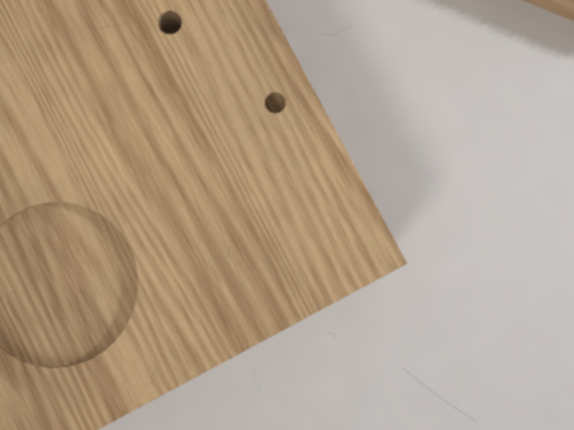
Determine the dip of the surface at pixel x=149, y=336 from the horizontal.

0°

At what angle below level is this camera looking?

87°

